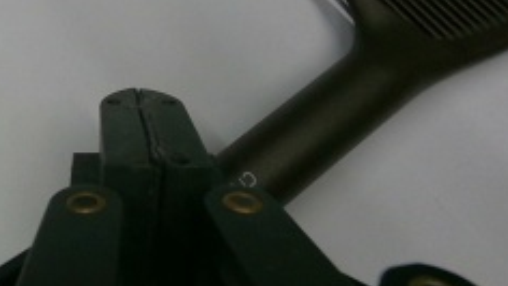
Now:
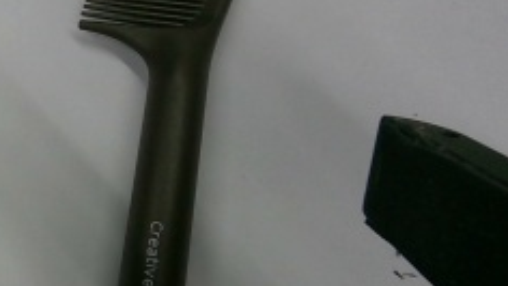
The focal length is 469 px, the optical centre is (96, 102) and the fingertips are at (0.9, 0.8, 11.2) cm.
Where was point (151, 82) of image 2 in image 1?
[349, 57]
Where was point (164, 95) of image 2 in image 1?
[355, 75]
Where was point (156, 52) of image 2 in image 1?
[376, 35]
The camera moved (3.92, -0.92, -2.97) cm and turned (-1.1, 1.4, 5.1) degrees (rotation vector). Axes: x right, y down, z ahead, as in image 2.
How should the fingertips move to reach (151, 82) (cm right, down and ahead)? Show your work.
Same point in image 1: (349, 57)
Lens distortion: small
Corrected for the turn = (349, 57) rotated by (1.1, -1.4, -5.1) degrees = (330, 27)
Shift in x = 330 − 151 = 179 px
Pixels from centre = 330 − 96 = 234 px
Depth = (focal length × move right − pixels from centre × move ahead) / shift = (469 × 3.92 − 234 × (-2.97)) / 179 = (1838.48 − (-694.98)) / 179 = 2533.46 / 179 = 14.2 cm
Right of the camera = (x − centre x) × depth / focal length = (151 − 96) × 14.2 / 469 = 1.7 cm
Down from the camera = (y − centre y) × depth / focal length = (82 − 102) × 14.2 / 469 = -0.6 cm
Offset = (right, down, depth) − fingertips = (1.7, -0.6, 14.2) − (0.9, 0.8, 11.2) = (0.8, -1.4, 3.0) cm
Is that point where the fingertips would close? no
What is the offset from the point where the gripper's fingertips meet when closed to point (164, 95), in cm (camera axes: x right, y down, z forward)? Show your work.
Same point in image 1: (355, 75)
Lens distortion: small
Corrected for the turn = (355, 75) rotated by (1.1, -1.4, -5.1) degrees = (337, 44)
Shift in x = 337 − 164 = 173 px
Pixels from centre = 337 − 96 = 241 px
Depth = (focal length × move right − pixels from centre × move ahead) / shift = (469 × 3.92 − 241 × (-2.97)) / 173 = (1838.48 − (-715.77)) / 173 = 2554.25 / 173 = 14.8 cm
Right of the camera = (x − centre x) × depth / focal length = (164 − 96) × 14.8 / 469 = 2.1 cm
Down from the camera = (y − centre y) × depth / focal length = (95 − 102) × 14.8 / 469 = -0.2 cm
Offset = (right, down, depth) − fingertips = (2.1, -0.2, 14.8) − (0.9, 0.8, 11.2) = (1.2, -1.0, 3.6) cm
Is that point where the fingertips would close? no
